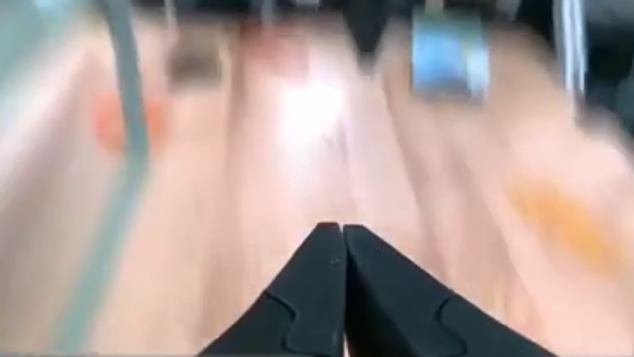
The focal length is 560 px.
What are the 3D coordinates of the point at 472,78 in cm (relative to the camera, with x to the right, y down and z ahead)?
(14.4, -9.3, 51.9)

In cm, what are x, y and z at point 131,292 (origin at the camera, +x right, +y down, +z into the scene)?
(-10.2, 6.2, 30.5)

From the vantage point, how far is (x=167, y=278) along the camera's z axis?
0.316m

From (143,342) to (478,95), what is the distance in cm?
38.6

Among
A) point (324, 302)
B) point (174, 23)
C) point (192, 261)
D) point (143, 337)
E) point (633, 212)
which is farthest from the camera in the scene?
point (174, 23)

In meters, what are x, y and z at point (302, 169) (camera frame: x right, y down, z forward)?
(-0.011, -0.007, 0.414)

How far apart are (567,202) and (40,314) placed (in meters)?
0.354

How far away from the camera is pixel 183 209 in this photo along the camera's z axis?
1.198 ft

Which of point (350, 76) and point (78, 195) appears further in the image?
point (350, 76)

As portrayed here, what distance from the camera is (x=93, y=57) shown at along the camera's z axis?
0.534 metres

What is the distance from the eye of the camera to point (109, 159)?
40.1cm

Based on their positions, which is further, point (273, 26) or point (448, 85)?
point (273, 26)

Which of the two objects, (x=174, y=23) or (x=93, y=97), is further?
(x=174, y=23)

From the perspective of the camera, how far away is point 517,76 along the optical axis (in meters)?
0.588

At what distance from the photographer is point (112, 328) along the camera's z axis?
285 millimetres

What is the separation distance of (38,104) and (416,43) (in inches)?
14.22

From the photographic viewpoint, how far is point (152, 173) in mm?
393

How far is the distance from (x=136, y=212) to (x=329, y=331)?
316 millimetres

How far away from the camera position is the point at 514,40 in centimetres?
67.3

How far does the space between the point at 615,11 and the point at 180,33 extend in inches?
20.48

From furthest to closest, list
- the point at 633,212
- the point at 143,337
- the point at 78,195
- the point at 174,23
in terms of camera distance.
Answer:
the point at 174,23
the point at 633,212
the point at 78,195
the point at 143,337

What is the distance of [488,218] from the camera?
38.9 cm

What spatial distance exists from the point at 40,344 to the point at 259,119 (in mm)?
251
